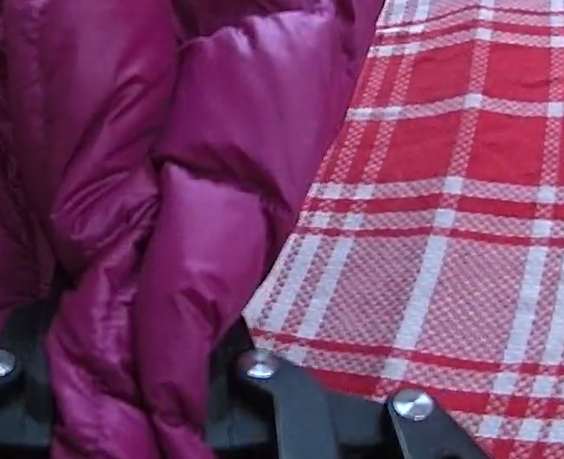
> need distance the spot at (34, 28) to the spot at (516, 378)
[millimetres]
159 mm
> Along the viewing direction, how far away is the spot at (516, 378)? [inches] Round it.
5 in
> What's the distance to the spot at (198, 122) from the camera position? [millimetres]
101 mm
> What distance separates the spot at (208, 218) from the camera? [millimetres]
96 mm
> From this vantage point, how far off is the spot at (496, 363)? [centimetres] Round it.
14 cm
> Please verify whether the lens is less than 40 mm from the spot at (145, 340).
No
